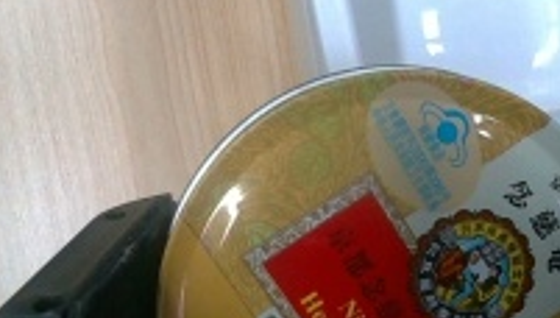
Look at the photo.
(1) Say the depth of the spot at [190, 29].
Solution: 250 mm
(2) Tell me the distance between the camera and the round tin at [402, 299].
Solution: 79 mm
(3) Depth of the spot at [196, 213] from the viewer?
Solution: 82 mm
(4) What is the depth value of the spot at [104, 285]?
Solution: 73 mm
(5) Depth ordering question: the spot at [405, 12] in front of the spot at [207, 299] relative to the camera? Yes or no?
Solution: no
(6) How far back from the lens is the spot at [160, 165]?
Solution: 248 mm
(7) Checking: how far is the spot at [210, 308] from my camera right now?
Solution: 81 mm
